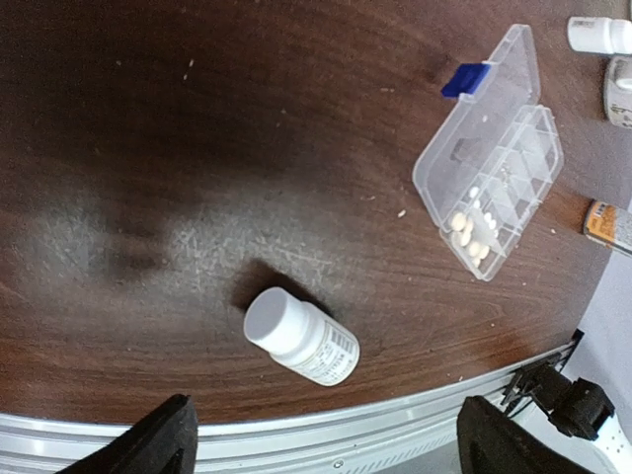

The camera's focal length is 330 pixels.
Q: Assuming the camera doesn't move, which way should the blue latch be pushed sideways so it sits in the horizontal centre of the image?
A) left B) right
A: A) left
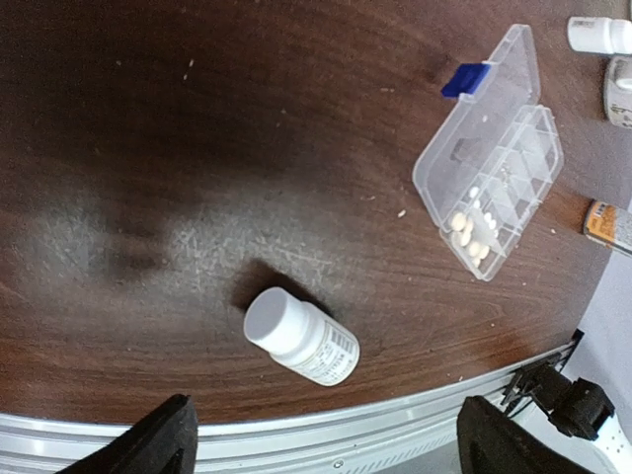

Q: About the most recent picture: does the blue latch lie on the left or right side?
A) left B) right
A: B) right
